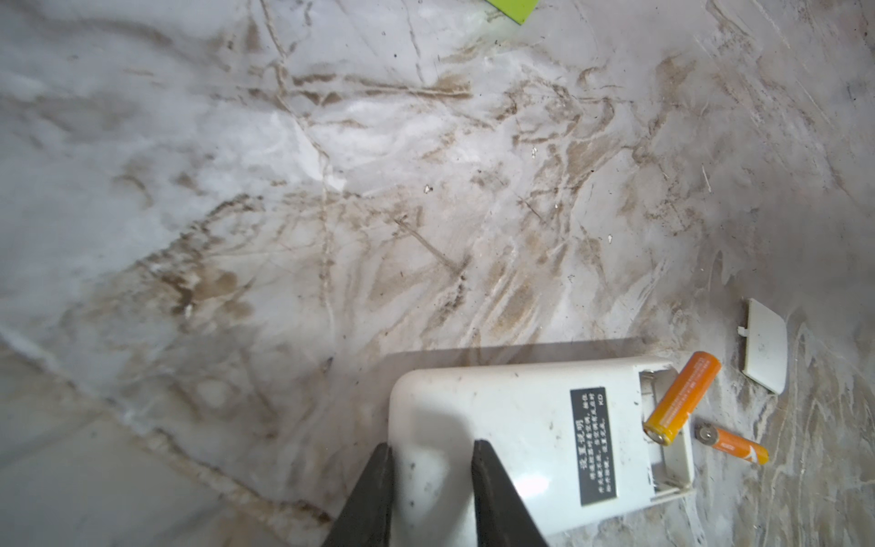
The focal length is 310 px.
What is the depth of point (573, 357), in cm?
14.1
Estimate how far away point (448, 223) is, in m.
0.130
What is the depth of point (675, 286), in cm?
17.6
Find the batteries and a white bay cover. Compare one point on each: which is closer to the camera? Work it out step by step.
Batteries: pixel (682, 396), depth ≈ 12.9 cm
White bay cover: pixel (764, 351), depth ≈ 18.8 cm
Depths: 12.9 < 18.8
Answer: batteries
